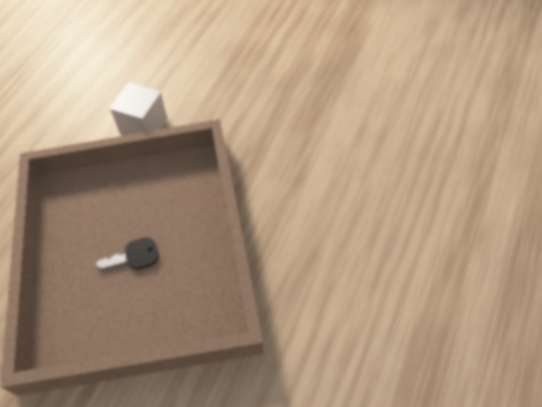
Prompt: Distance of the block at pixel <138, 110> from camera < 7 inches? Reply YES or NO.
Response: NO

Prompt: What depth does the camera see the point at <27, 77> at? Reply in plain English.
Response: 17.4 inches, roughly.

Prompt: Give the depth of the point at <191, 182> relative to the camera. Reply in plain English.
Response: Maybe 14.5 inches.

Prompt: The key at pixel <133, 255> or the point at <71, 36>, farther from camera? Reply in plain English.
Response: The point at <71, 36> is the farther one.

